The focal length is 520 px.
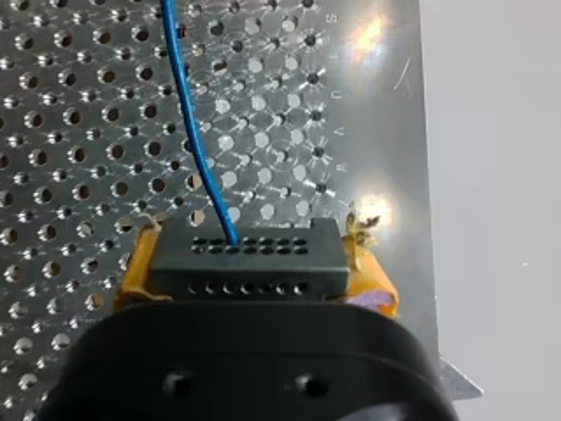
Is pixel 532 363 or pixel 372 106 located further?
pixel 532 363

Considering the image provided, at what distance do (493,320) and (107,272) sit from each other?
0.781 feet

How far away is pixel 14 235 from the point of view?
0.28m

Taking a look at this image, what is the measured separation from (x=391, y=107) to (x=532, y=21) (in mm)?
100

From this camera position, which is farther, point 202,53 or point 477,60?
point 477,60

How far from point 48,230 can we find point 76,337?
0.202 feet

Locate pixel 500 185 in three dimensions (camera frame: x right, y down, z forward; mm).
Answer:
(134, -15, 330)

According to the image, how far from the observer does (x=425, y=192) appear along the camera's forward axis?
31.1 centimetres

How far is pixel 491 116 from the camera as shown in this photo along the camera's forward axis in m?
0.33

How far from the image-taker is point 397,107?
12.03 inches

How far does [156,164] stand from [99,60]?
2.48 inches

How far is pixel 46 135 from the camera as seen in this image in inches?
10.94

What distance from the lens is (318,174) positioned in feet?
0.99

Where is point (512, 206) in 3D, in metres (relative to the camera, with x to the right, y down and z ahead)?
(0.142, -0.003, 0.333)

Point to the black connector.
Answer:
[246,256]

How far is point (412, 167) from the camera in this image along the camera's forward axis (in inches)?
12.16

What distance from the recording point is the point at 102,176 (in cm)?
28.4

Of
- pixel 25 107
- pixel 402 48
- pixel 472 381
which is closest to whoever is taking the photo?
pixel 25 107
